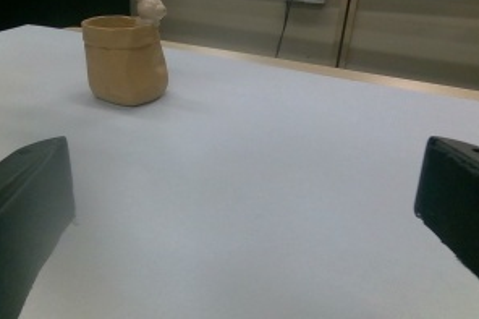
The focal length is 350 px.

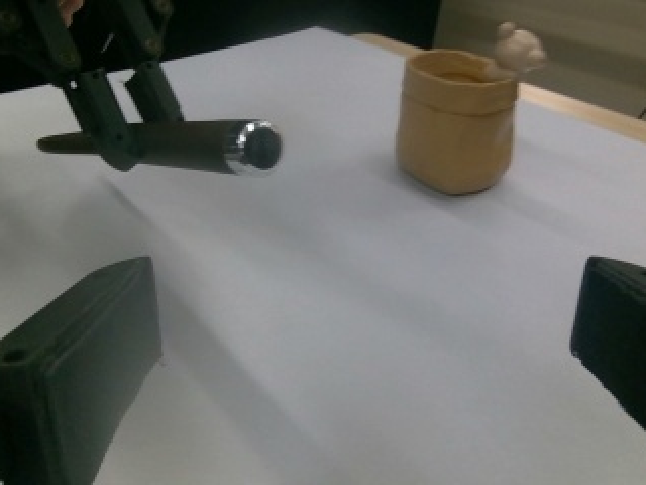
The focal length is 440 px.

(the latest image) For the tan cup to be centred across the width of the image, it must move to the left.
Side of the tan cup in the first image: left.
